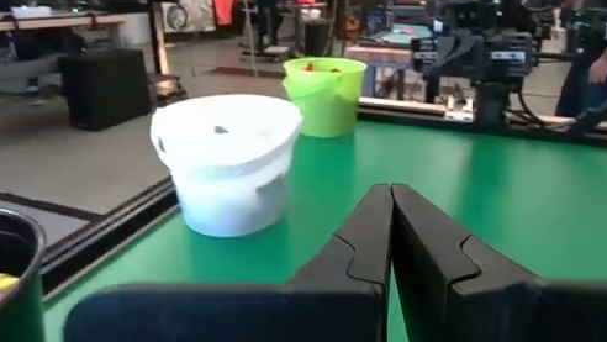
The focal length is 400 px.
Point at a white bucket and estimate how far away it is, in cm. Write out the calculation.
Location: (237, 141)
Edge pixels: (167, 166), (289, 166)
Size in the image = 289 - 167 = 122 px
Actual size ≈ 11.8 cm
Distance = focal length × actual size / size in the image = 400 × 11.8 / 122 = 38.7 cm
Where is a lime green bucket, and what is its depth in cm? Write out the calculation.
Location: (322, 91)
Edge pixels: (289, 97), (359, 97)
Size in the image = 359 - 289 = 70 px
Actual size ≈ 12.1 cm
Distance = focal length × actual size / size in the image = 400 × 12.1 / 70 = 69.1 cm
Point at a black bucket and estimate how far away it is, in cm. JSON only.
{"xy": [1, 237], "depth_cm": 22.6}
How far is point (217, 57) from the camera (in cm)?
539.6
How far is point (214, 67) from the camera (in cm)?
521.2
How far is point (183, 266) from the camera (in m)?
0.366
